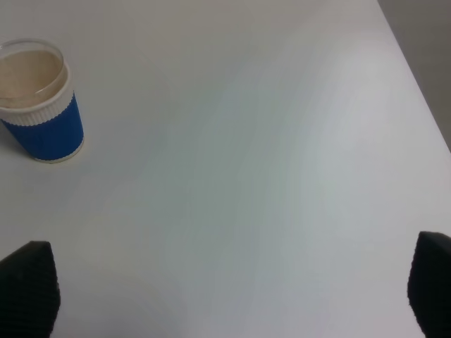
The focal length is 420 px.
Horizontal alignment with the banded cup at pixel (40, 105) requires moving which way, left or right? Measured against the claw, the banded cup at pixel (40, 105) lies left.
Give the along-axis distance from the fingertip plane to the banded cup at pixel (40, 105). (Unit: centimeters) The remaining forward travel before the fingers are even with the banded cup at pixel (40, 105) is 24.2 cm.
